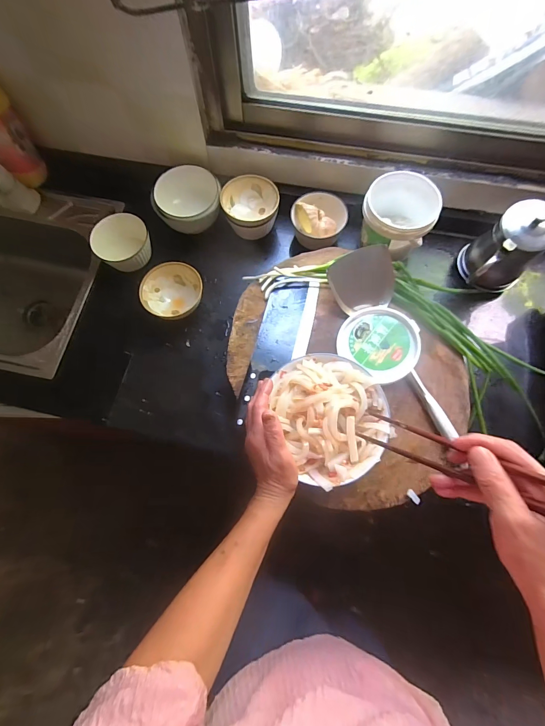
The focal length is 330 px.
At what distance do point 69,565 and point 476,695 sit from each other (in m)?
1.339

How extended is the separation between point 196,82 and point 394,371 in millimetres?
579

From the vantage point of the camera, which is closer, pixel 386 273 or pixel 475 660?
pixel 386 273

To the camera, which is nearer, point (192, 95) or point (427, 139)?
point (192, 95)

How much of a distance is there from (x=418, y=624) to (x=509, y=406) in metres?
0.840

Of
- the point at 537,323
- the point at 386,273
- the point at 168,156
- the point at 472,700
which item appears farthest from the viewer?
the point at 472,700

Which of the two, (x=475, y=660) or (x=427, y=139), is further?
(x=475, y=660)

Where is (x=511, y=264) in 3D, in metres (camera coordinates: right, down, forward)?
(0.429, -0.177, 0.595)

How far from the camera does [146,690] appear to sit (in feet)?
0.859

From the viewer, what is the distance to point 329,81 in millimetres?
697

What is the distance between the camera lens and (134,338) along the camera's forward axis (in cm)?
64.8

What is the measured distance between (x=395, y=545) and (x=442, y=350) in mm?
868

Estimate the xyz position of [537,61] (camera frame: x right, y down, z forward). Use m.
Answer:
(0.491, -0.559, 0.616)

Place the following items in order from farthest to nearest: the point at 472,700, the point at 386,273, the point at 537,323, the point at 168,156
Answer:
the point at 472,700 → the point at 168,156 → the point at 537,323 → the point at 386,273

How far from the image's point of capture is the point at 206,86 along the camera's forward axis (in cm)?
56.6

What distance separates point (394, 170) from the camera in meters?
0.592

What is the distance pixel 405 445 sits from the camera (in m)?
0.494

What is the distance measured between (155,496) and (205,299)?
3.250 ft

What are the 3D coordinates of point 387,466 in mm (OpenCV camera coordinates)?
(168, 152, 487)

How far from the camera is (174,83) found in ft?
1.851

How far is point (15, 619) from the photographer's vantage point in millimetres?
1096

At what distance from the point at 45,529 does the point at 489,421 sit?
57.51 inches

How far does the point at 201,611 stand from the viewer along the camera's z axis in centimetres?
32.3
